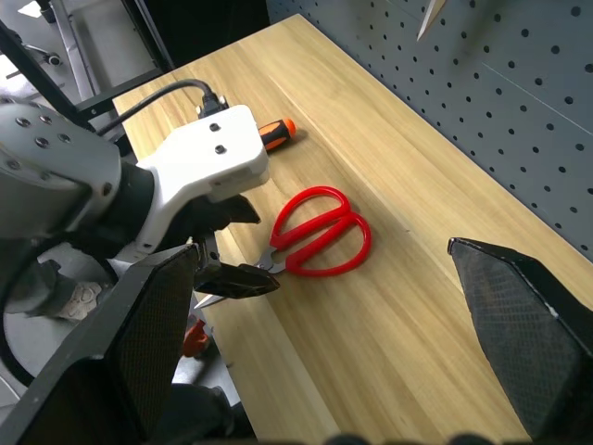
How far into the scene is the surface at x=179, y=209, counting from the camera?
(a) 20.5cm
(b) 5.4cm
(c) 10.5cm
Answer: a
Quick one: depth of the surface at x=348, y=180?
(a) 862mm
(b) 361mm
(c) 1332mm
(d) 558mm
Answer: b
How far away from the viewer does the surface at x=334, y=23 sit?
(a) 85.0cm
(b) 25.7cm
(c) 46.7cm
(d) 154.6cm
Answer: c
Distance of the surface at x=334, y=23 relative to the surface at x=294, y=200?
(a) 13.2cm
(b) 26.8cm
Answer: b
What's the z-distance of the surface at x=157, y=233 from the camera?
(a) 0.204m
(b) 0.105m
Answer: a
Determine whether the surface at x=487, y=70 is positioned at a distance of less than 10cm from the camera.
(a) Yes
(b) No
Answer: b
